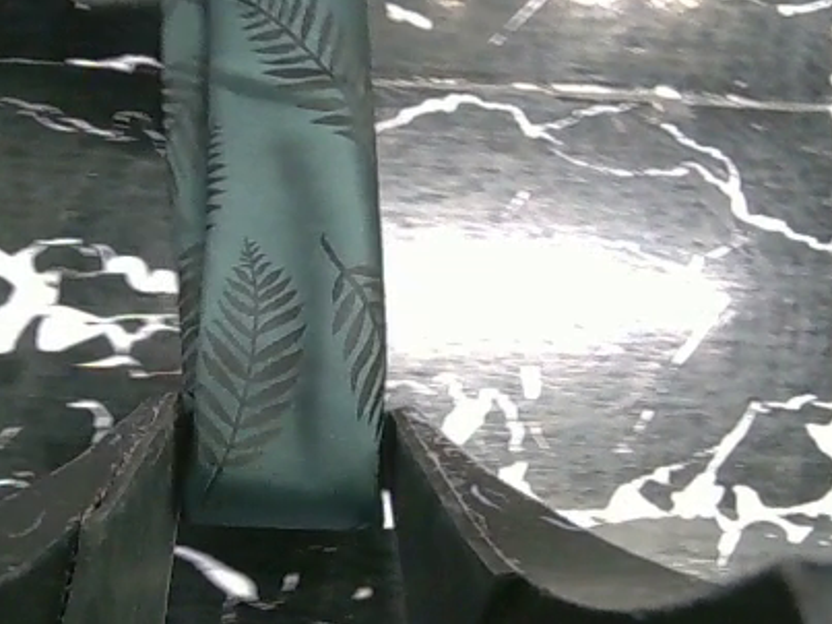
How far must the end effector move forward until its tips are level with the green fabric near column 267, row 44?
[a] 9.0 inches
[b] 2.0 inches
[c] 4.2 inches
[d] 0.9 inches
[b] 2.0 inches
Is the green fabric on the gripper's line, within 0.8 inches?
[a] No
[b] Yes
[a] No
